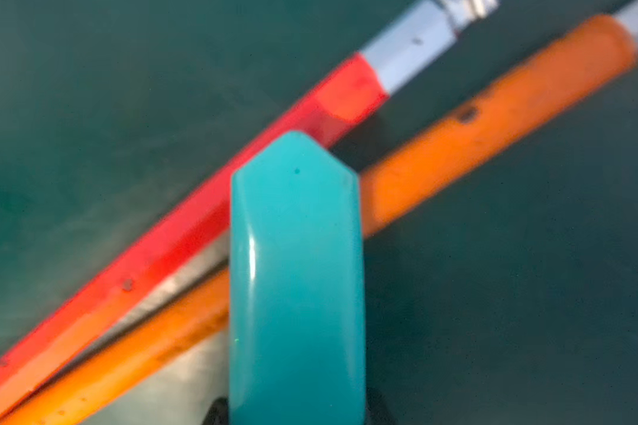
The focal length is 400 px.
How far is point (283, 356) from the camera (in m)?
0.073
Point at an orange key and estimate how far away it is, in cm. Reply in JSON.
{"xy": [481, 126], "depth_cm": 7.7}
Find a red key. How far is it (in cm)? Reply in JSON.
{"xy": [144, 280], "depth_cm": 8.8}
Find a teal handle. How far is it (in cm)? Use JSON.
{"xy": [298, 293], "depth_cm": 7.3}
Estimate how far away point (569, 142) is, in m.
0.086
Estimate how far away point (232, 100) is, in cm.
8.9
